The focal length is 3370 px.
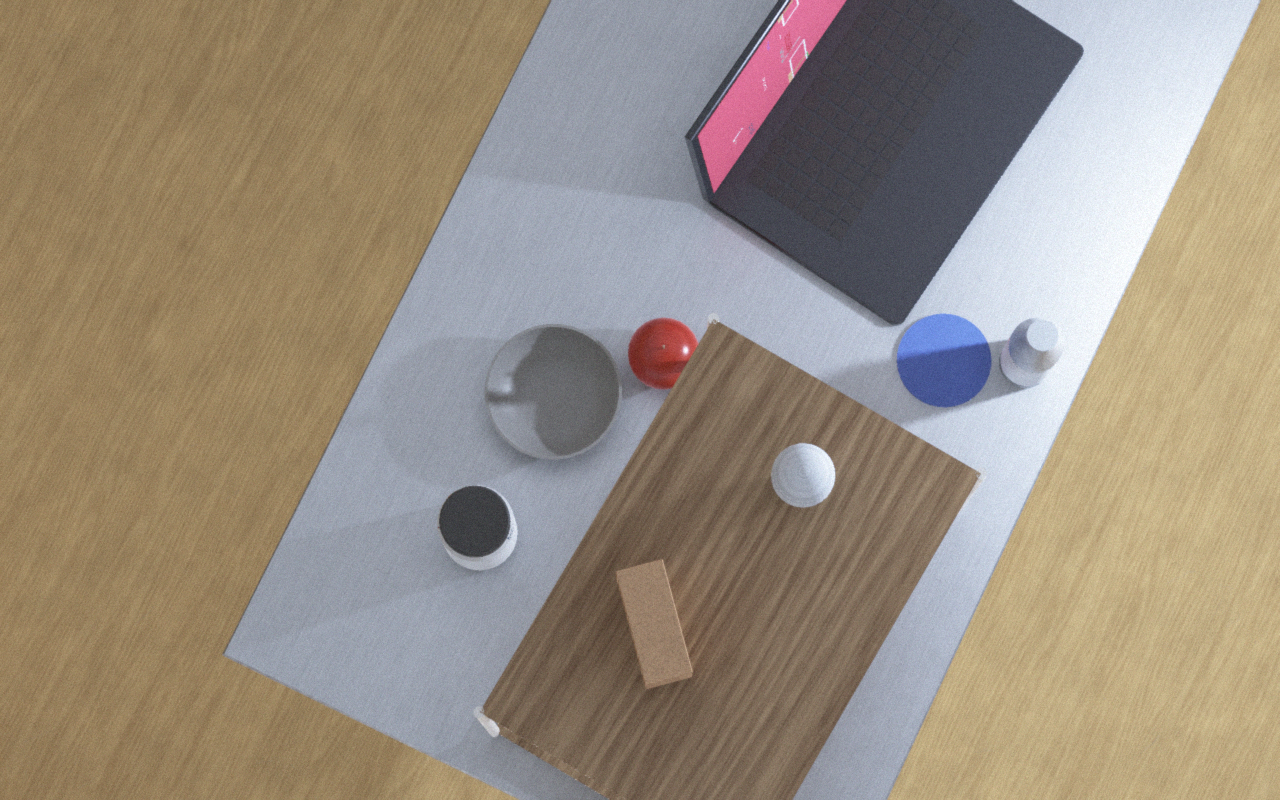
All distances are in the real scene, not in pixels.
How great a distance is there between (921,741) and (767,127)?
1.029 m

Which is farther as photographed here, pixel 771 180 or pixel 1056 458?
pixel 1056 458

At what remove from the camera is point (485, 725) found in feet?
10.183

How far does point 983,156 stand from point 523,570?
0.616m

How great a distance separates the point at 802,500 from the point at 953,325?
433 millimetres

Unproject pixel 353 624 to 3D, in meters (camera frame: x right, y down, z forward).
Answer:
(-0.281, 0.220, 3.305)

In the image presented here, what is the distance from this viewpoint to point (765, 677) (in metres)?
2.999

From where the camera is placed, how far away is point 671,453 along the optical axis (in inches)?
119.30

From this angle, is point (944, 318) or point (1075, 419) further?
point (1075, 419)

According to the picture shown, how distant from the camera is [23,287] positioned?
4.194 metres

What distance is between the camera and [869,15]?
3386mm

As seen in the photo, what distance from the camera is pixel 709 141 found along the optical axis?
3214 mm

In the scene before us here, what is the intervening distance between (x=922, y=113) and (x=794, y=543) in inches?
22.15

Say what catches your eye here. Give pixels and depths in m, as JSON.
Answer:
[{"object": "ball", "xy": [803, 475], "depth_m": 2.970}, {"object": "bottle", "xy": [1031, 352], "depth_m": 3.209}]

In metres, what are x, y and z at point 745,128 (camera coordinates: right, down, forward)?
(0.104, -0.267, 3.312)

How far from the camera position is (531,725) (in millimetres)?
2993

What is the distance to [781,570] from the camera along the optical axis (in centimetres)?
301.4
